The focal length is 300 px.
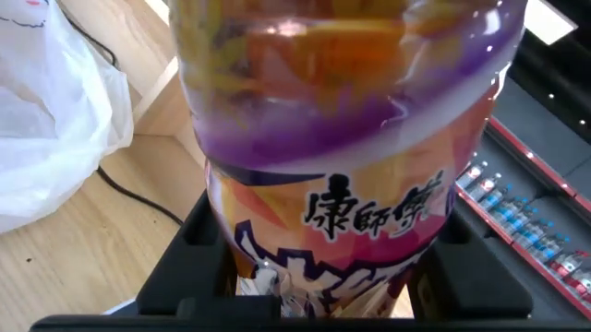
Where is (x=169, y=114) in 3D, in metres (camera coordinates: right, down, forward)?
(-0.191, -0.079, 0.457)

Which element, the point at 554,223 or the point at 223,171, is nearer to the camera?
the point at 223,171

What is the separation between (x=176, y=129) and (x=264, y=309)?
486 mm

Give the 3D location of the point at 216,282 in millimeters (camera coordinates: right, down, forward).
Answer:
(-18, 27, 71)

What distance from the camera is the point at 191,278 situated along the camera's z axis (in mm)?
71

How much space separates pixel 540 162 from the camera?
1.492 metres

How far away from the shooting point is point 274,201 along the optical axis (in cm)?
6.4

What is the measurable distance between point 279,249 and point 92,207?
28.8 centimetres

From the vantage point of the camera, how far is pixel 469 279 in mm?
70

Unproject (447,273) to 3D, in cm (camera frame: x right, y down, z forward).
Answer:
(3.6, 2.6, 7.2)

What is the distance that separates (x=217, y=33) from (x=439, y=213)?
62 millimetres

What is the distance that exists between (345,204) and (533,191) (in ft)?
6.387

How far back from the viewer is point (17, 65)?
0.302m

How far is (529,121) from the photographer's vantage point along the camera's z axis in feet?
5.236

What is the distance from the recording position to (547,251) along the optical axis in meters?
1.502

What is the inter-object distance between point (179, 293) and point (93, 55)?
12.70 inches

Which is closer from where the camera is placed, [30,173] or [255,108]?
[255,108]

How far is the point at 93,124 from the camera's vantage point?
0.788ft

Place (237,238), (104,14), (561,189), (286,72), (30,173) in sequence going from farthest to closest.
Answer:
(561,189), (104,14), (30,173), (237,238), (286,72)

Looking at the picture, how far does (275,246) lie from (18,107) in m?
0.352

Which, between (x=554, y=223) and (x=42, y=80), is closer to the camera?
(x=42, y=80)

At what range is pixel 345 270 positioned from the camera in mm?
72

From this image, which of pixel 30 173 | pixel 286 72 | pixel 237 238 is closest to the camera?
pixel 286 72
